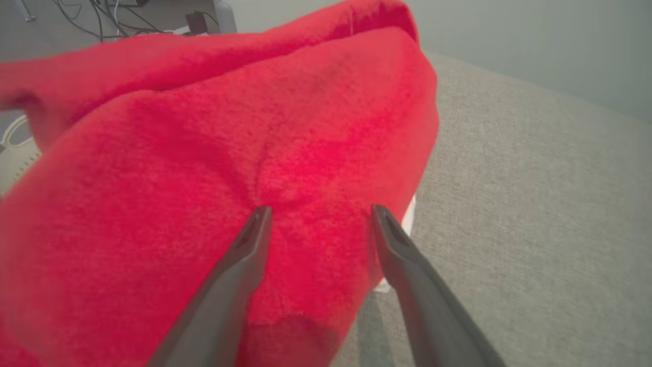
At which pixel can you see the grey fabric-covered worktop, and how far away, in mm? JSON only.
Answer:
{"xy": [535, 230], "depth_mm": 147}

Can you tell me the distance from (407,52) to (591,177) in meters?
0.166

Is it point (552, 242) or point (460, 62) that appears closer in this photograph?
point (552, 242)

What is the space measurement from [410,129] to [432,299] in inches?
3.72

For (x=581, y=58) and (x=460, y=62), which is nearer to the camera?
(x=460, y=62)

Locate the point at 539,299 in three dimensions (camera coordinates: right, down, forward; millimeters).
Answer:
(111, 55, 126)

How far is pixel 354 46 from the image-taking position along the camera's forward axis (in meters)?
0.126

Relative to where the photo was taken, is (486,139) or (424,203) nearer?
(424,203)

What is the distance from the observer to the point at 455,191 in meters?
0.159

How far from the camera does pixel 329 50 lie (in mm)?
121

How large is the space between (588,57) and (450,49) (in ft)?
0.765

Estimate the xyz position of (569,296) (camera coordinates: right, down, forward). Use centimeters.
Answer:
(12.9, 5.5, 12.7)

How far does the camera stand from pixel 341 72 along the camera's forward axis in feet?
0.396

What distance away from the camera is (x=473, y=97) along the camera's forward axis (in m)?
0.222

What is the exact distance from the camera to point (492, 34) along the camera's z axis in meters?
0.444

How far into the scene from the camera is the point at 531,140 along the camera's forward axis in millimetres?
192

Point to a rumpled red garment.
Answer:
[229,127]

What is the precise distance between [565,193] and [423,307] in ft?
0.562

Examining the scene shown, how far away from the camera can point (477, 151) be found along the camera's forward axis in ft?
0.592
